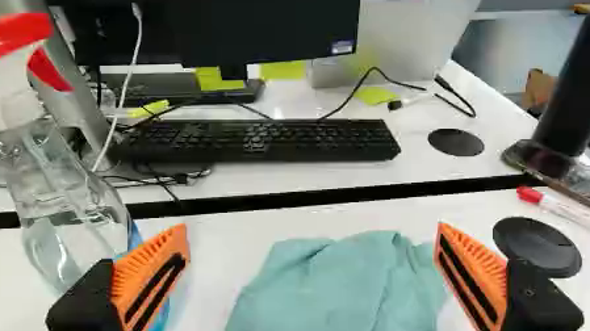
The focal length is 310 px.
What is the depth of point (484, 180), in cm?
46.1
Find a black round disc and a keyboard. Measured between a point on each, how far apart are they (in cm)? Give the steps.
Black round disc: pixel (524, 238), depth ≈ 36.8 cm
Keyboard: pixel (206, 142), depth ≈ 48.4 cm
Offset in the image plane ≈ 43.0 cm
Depth offset = 48.4 − 36.8 = 11.6 cm
Total distance = √(offset in the image plane² + depth offset²) = √(43.0² + 11.6²) = 44.5 cm
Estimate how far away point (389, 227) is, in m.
0.390
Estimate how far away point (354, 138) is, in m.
0.506
